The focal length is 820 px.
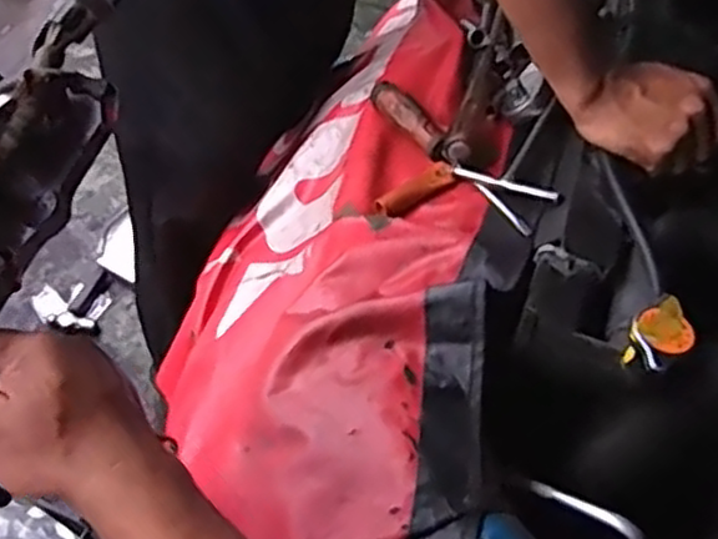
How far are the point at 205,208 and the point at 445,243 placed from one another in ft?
1.467

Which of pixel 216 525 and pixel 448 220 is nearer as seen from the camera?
pixel 216 525

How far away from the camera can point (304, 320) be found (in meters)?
0.646

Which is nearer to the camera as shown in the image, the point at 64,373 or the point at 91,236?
the point at 64,373

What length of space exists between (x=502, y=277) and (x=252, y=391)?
0.214 metres

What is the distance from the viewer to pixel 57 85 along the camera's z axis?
41.6cm

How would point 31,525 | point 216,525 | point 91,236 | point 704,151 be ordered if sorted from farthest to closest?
point 91,236 → point 31,525 → point 704,151 → point 216,525

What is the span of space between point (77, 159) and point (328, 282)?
259 millimetres

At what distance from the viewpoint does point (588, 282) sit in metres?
0.647

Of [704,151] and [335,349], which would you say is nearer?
[335,349]

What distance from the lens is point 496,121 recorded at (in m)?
0.790

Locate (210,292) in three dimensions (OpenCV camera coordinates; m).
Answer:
(-0.171, 0.027, 0.929)

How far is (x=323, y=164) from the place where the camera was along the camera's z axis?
868 mm

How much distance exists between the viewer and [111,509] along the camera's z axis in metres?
0.373

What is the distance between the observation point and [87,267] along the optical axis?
1.828m

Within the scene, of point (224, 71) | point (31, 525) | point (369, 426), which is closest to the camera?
point (369, 426)

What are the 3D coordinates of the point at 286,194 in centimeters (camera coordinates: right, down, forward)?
(-7.9, -8.0, 88.5)

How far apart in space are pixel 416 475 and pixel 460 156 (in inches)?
12.11

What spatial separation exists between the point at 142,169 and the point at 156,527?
622 millimetres

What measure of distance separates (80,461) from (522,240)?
0.414 metres

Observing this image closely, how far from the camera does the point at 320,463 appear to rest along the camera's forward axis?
0.560 m

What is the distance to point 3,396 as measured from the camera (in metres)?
0.386

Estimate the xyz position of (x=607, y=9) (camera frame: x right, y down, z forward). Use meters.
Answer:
(0.247, -0.259, 0.877)
